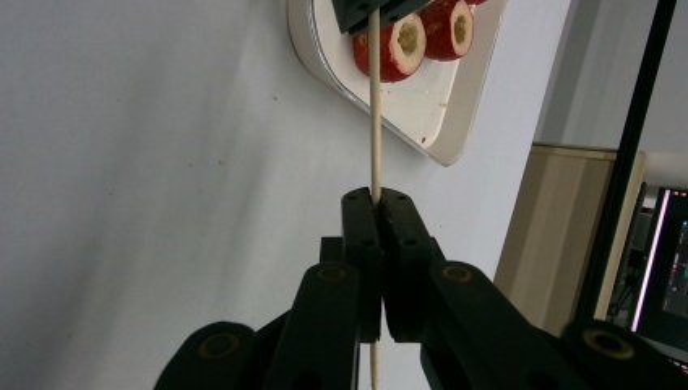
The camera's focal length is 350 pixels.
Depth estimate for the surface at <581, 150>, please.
52 inches
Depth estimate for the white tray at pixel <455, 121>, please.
9 inches
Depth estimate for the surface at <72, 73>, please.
3 inches
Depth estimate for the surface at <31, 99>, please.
3 inches
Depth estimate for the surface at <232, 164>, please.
5 inches
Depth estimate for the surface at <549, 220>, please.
53 inches
